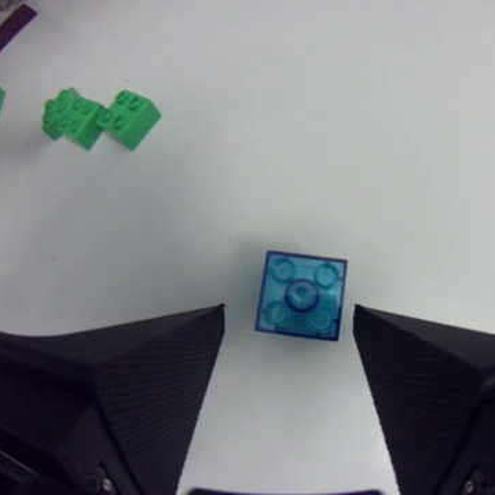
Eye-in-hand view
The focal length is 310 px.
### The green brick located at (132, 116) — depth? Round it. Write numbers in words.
Seven inches.

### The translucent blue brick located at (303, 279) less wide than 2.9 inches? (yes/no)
Yes.

